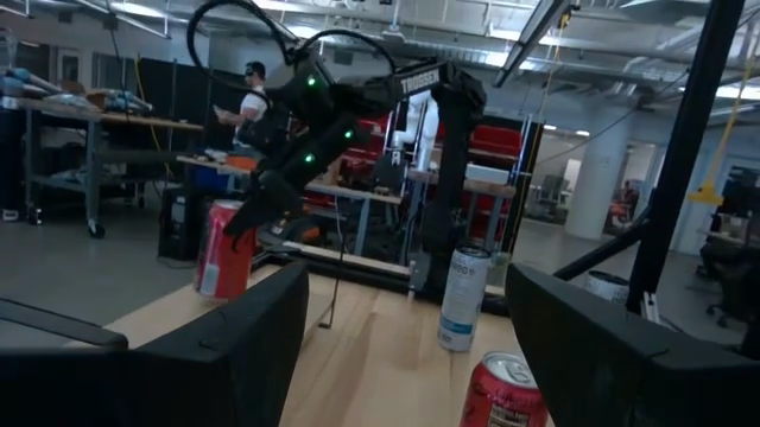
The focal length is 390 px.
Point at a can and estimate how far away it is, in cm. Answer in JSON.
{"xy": [220, 248], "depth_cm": 47.4}
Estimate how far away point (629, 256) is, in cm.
72.8
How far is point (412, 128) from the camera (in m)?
2.948
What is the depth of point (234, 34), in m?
4.794
